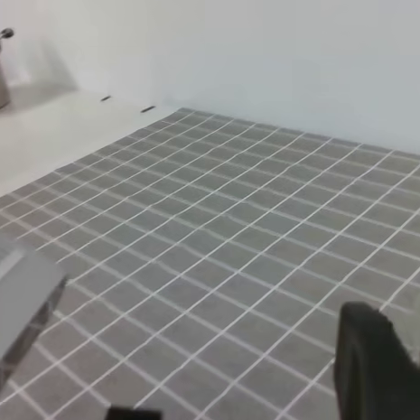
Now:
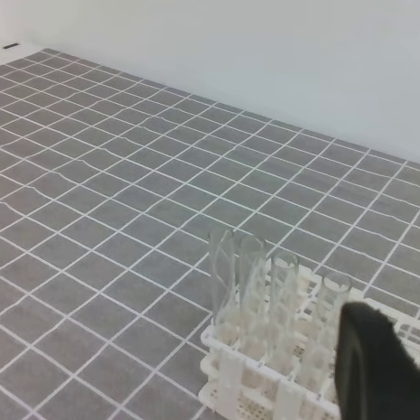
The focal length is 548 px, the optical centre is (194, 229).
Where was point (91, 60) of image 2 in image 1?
[225, 114]
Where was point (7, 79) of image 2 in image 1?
[148, 141]
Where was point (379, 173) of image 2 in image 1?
out of view
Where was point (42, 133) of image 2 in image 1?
[186, 190]
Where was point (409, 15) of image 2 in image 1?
out of view
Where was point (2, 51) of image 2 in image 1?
[140, 114]
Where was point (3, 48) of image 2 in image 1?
[141, 112]
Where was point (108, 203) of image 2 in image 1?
[260, 258]
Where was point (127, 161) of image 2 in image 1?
[274, 212]
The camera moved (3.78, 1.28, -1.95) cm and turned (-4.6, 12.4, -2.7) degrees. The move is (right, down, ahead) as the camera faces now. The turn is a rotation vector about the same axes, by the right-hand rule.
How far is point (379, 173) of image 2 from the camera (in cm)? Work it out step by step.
Match in image 1: out of view, so can't triangulate
Depth ≈ 67.5 cm
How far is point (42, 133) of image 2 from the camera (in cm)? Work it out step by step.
Match in image 1: (186, 190)
Lens distortion: small
Corrected for the turn = (186, 190) rotated by (4.6, -12.4, 2.7) degrees = (67, 140)
Disparity in x = 67 - 42 = 25 px
Pixels from centre = 67 - 194 = -127 px
Depth = (focal length · move right - pixels from centre · move ahead) / disparity = (548 · 3.78 - (-127) · (-1.95)) / 25 = (2071.44 - 247.65) / 25 = 1823.79 / 25 = 73.0 cm
